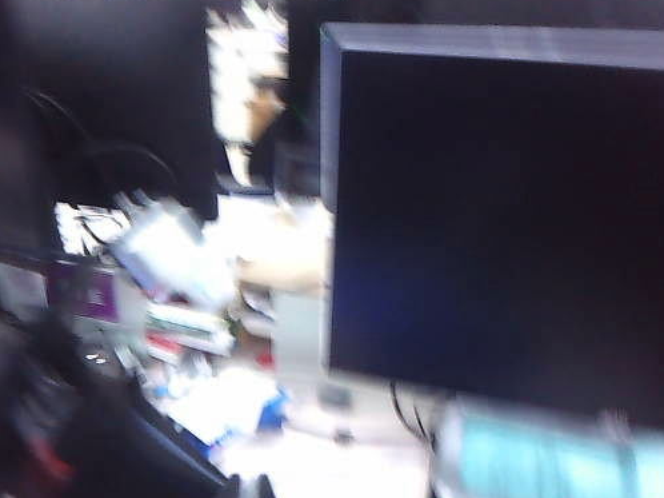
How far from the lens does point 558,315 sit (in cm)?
52.4

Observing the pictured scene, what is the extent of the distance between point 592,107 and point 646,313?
0.18m

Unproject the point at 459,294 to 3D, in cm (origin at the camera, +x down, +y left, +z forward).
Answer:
(3.9, -11.1, 53.4)

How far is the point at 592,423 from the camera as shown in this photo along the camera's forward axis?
560 millimetres

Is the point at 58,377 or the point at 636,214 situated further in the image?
the point at 636,214

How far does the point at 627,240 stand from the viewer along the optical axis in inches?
19.17

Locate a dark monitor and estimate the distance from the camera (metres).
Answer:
[523,207], 0.492 metres

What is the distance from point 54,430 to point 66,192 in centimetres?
81.9

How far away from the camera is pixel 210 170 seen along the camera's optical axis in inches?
34.29

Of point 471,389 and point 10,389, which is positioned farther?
point 471,389

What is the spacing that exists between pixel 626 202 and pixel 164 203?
64.3 cm

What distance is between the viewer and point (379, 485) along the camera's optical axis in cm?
71.4

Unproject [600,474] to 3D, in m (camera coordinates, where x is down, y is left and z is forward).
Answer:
(0.221, -0.263, 0.613)

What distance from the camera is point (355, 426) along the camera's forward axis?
795mm

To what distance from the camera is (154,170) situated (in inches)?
34.97

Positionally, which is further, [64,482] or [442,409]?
[442,409]

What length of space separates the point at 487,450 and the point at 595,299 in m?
0.21

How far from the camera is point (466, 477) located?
599 mm
